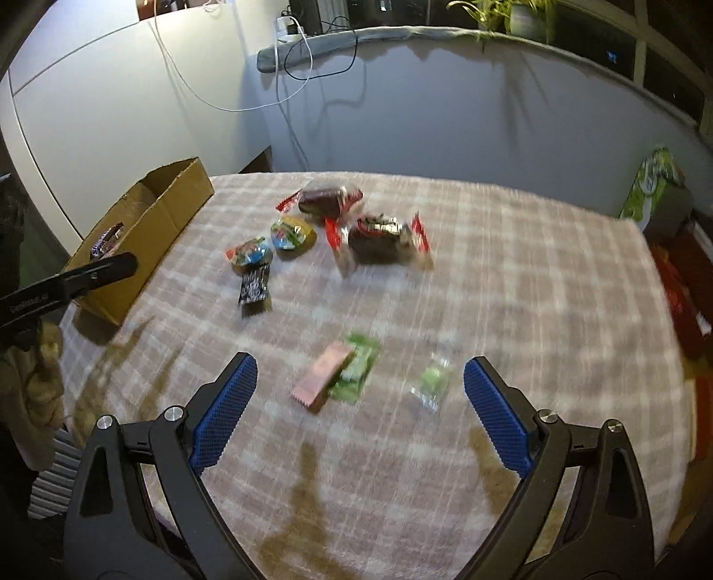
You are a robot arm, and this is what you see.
What's the range from the camera to the spot at (559, 404)? Use a full sentence. -> The spot at (559, 404) has a depth from the camera of 5.1 inches.
What's the range from the camera to the spot at (287, 219)? Use a full sentence. -> The spot at (287, 219) has a depth from the camera of 10.2 inches.
What's the range from the camera to the spot at (317, 359)? Use a full sentence. -> The spot at (317, 359) has a depth from the camera of 7.2 inches.
What's the range from the camera to the spot at (309, 116)? Use a full sentence. -> The spot at (309, 116) has a depth from the camera of 26.7 inches.
What's the range from the camera to the spot at (477, 476)? Use a full sentence. -> The spot at (477, 476) has a depth from the camera of 4.5 inches.
What's the range from the camera to the spot at (542, 174)? Use a full sentence. -> The spot at (542, 174) has a depth from the camera of 22.8 inches.
Quick sanity check: the spot at (351, 493) more than 1.9 inches out from the camera? (yes/no) -> yes
Estimate how far the spot at (287, 219) lies from the spot at (309, 116) in the physical scene. Use a full sentence. -> The segment joining the spot at (309, 116) and the spot at (287, 219) has a length of 23.3 inches.
